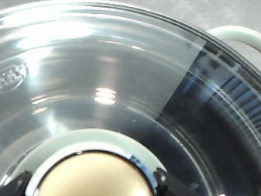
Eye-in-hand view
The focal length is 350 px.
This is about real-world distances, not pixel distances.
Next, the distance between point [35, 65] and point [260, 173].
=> 5.4 in
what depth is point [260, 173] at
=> 7.9 in
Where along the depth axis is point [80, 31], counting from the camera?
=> 7.5 in
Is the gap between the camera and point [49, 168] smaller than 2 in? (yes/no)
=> no
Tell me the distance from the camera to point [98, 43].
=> 7.6 in
